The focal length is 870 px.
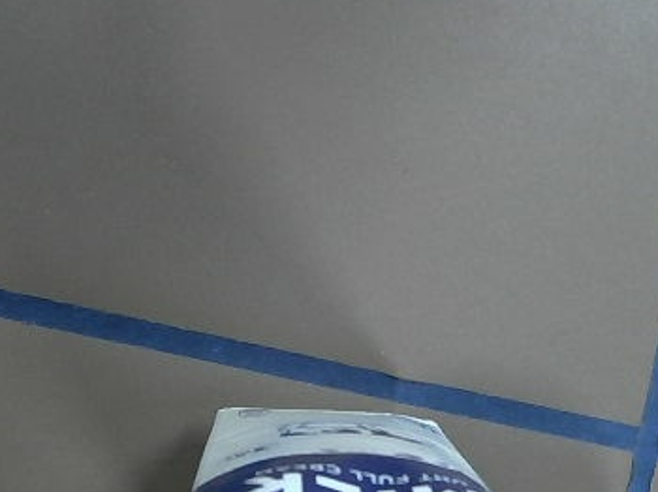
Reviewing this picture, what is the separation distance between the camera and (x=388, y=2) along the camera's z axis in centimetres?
32.3

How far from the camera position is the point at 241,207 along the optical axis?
0.31 meters

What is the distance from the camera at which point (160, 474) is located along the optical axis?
0.31 meters

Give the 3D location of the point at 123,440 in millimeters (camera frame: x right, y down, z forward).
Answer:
(-74, 70, 306)

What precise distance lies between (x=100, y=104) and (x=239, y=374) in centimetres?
10.8

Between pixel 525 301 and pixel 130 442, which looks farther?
pixel 525 301

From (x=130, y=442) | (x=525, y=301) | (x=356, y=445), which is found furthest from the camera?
(x=525, y=301)

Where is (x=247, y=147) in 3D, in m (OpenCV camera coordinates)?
(-0.029, -0.035, 0.315)

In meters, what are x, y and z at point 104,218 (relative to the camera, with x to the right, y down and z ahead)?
(-0.080, -0.010, 0.307)

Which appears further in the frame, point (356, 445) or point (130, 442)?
point (130, 442)

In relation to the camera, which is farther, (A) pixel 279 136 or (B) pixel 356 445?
(A) pixel 279 136

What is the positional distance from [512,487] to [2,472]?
0.610 ft

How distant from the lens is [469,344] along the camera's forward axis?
324 millimetres

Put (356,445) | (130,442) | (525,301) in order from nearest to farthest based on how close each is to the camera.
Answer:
1. (356,445)
2. (130,442)
3. (525,301)

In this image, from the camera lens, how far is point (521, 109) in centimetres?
32.9

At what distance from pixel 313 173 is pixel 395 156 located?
0.03m

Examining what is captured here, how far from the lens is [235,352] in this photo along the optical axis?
31.3 cm

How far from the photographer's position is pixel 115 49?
0.31 m

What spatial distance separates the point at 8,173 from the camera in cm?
30.3

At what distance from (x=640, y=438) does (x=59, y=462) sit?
0.22 m

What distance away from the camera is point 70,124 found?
1.004 ft

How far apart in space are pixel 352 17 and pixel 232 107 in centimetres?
5.5

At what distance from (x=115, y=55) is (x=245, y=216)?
2.86 inches
